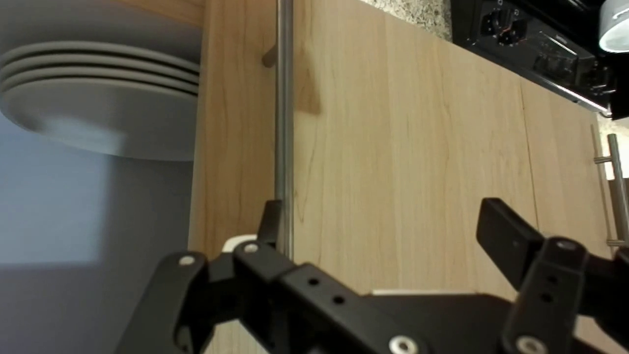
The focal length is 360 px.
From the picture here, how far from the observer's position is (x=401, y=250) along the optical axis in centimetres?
30.8

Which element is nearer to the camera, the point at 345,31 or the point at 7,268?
the point at 345,31

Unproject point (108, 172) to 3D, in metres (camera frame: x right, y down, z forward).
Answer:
(-0.250, -0.007, 0.435)

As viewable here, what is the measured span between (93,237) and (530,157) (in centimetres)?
54.1

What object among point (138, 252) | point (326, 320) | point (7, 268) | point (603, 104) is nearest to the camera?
point (326, 320)

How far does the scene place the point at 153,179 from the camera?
45.9 cm

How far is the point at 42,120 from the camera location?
1.037 feet

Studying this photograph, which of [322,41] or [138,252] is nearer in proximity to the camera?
[322,41]

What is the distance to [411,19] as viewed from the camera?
0.854 metres

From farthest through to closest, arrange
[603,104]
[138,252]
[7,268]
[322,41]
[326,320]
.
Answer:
[603,104], [138,252], [7,268], [322,41], [326,320]

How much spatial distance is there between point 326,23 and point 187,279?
0.262 meters

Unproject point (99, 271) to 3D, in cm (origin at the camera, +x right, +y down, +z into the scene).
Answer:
(-25.1, 10.8, 41.8)

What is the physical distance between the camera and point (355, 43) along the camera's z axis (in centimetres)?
31.9

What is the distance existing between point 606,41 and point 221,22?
1.318 metres

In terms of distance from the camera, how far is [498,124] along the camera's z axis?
16.84 inches

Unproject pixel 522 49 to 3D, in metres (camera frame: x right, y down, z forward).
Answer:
(0.546, -0.340, 0.959)

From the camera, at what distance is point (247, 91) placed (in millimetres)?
254

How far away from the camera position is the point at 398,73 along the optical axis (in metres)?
0.344

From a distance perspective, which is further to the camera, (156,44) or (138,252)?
(138,252)

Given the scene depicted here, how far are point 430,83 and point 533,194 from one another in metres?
0.208

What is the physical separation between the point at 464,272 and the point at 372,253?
0.386 feet

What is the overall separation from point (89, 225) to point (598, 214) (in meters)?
0.699

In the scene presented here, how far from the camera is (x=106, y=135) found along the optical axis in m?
0.360
